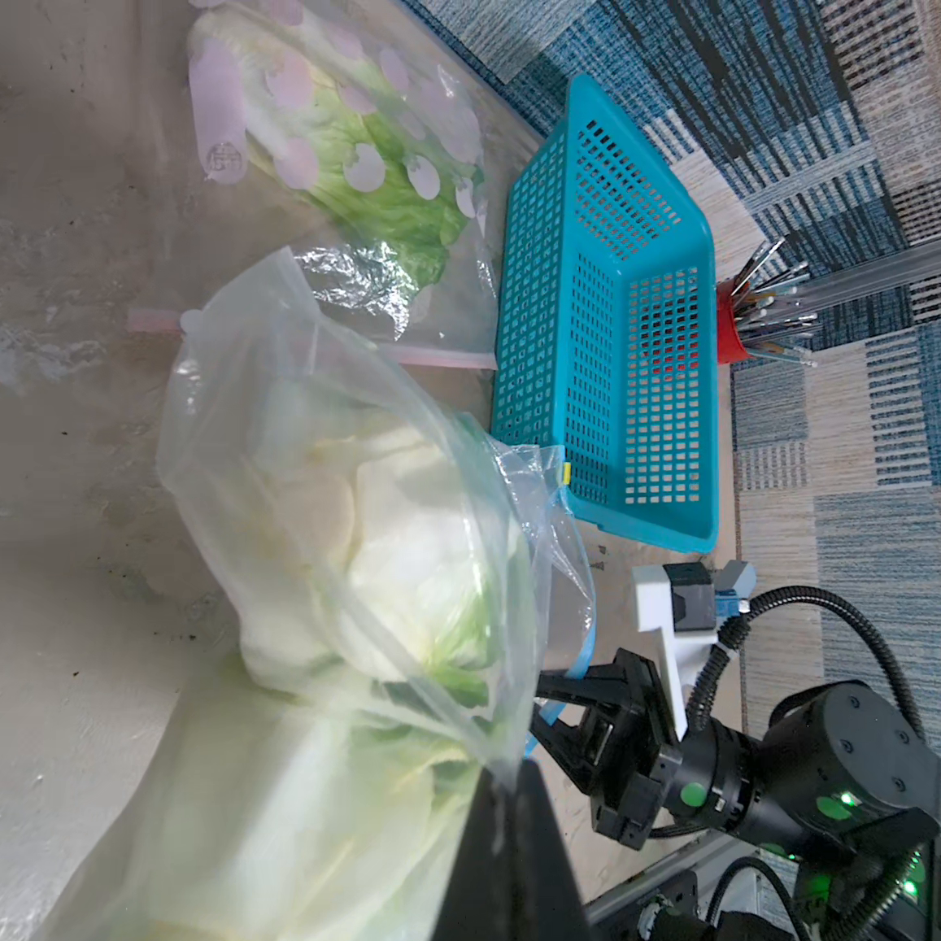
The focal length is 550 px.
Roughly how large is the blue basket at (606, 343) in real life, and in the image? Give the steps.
True size ≈ 35.2 cm
Edge pixels: (605, 95), (605, 530)
Size in the image = 530 − 95 = 435 px
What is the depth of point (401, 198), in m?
0.333
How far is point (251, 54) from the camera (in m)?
0.288
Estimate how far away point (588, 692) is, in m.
0.321
